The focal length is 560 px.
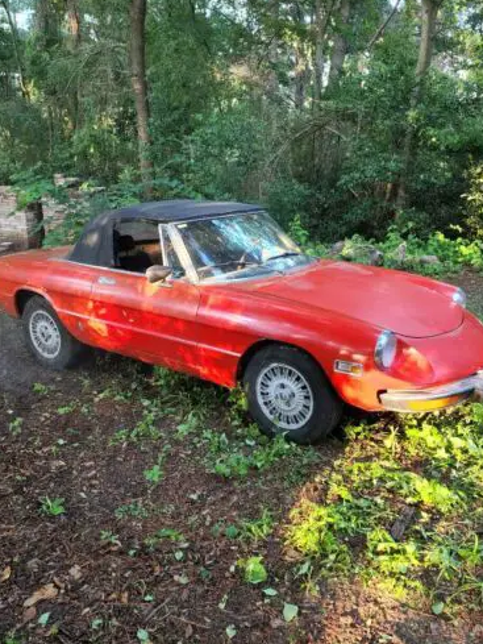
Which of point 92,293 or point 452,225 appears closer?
point 92,293

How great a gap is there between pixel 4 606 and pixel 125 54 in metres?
12.5

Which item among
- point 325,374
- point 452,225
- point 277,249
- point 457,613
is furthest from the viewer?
point 452,225

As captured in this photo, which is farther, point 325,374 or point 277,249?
point 277,249

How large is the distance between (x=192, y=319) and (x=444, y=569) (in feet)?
7.64

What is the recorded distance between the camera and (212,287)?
414cm

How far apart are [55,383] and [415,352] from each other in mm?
3268

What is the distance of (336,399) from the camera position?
3.59 meters

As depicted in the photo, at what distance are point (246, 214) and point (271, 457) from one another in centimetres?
220

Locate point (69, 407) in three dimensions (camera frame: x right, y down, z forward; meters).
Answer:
(-1.42, 0.71, 4.67)

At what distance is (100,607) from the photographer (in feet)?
8.56

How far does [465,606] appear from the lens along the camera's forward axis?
2.47m

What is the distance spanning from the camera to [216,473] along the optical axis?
3.60 meters

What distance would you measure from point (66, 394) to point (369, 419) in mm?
2614

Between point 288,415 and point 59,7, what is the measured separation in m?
20.1

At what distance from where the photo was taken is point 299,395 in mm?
3730

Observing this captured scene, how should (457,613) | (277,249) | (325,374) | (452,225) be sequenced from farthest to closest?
(452,225)
(277,249)
(325,374)
(457,613)

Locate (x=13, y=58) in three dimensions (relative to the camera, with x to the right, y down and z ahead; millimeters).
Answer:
(-6064, -7009, 15465)

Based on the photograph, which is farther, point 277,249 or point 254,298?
point 277,249

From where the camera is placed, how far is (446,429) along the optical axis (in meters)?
3.82

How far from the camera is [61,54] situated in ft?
45.8

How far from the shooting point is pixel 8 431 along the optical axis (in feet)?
14.3

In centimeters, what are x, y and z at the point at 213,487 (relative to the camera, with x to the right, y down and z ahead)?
(-17, 103, 347)
